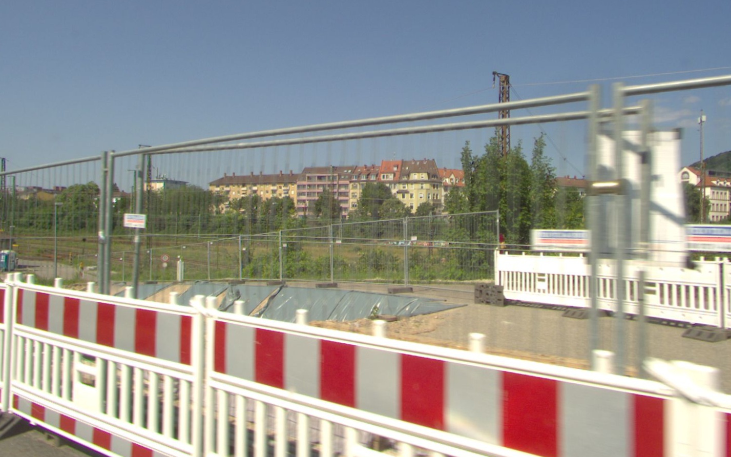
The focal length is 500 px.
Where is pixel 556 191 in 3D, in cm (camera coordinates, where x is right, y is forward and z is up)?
(697, 1839, 130)

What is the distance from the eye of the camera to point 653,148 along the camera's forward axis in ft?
6.79

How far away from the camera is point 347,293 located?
14.1 m

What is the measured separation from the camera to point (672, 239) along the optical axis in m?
2.09

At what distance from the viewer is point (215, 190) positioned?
10.3 feet

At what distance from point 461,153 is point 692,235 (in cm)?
1727

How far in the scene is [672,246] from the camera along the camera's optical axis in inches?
81.4

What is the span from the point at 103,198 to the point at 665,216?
3611 mm

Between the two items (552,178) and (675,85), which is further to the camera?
(552,178)

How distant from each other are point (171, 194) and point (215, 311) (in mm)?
15486

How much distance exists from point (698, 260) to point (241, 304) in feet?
54.6

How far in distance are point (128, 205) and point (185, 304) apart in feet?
60.1

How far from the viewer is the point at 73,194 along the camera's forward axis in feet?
12.9

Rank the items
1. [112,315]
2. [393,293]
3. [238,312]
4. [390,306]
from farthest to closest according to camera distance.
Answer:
[112,315], [238,312], [393,293], [390,306]

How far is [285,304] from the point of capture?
50.9ft

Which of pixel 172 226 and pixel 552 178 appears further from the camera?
pixel 552 178

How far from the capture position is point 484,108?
2.20m

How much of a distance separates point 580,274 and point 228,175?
26.7 feet

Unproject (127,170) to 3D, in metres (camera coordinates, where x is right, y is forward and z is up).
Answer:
(-1.64, 3.45, 0.39)

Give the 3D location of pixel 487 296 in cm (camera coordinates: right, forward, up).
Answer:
(263, 1091, -142)

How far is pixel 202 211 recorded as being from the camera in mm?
3169

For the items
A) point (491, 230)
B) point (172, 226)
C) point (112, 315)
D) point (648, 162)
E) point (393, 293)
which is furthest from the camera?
point (112, 315)

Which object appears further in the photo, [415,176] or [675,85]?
[415,176]
